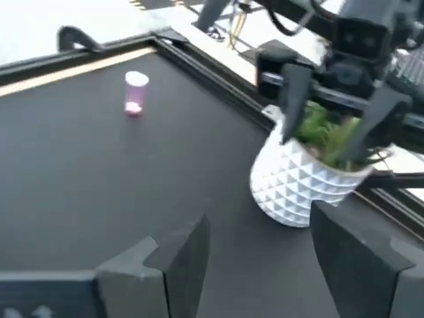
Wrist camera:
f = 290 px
Q: How far back from the lens is the plant pot at (302, 184)?
A: 33.4 centimeters
Q: Point (74, 150): how much farther than point (372, 14)?
A: 16.0 centimeters
Q: Report the depth value at the upright pink bottle at (135, 91).
A: 43.0 centimeters
